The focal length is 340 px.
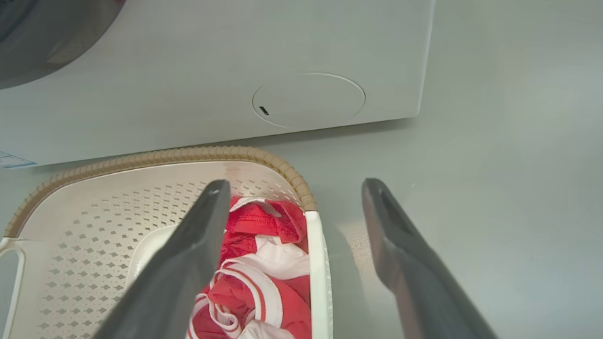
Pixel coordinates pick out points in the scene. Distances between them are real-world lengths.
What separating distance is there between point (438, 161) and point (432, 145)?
21 millimetres

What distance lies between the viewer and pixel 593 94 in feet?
1.158

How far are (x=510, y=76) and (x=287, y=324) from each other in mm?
371

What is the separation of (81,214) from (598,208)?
1.693 ft

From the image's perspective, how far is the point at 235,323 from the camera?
0.253 metres

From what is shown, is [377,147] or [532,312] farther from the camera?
[377,147]

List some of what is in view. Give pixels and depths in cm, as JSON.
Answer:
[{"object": "basket", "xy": [98, 217], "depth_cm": 35.3}]

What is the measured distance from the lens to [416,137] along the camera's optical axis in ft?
1.294

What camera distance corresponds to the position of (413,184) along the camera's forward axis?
373 mm

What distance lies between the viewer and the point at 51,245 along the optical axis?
32.3 cm

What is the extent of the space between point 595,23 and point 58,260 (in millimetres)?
647

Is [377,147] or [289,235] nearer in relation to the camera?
[289,235]

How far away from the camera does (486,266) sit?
0.320m

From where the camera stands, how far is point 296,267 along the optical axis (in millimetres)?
272

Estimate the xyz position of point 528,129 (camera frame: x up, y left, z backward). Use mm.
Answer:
(44, -249, -359)

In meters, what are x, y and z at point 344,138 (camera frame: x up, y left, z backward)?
(0.039, -0.054, -0.420)

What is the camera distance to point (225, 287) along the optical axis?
0.856ft
